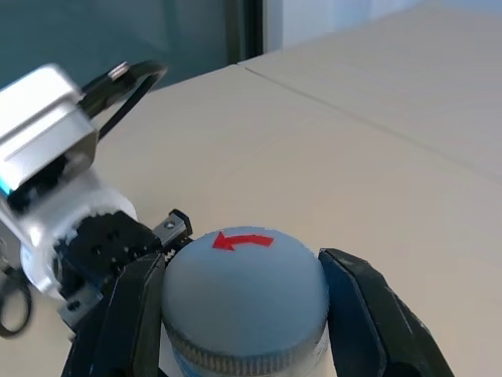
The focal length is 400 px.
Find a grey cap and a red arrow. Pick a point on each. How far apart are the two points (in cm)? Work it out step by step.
Grey cap: at (246, 287), depth ≈ 11.4 cm
Red arrow: at (223, 242), depth ≈ 12.8 cm
Gap in the image plane ≈ 1.4 cm
Depth gap = 12.8 - 11.4 = 1.4 cm
Straight-line distance = √(gap in the image plane² + depth gap²) = √(1.4² + 1.4²) = 2.0 cm
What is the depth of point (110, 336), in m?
0.086
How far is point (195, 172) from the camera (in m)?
0.488
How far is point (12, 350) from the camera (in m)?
0.336
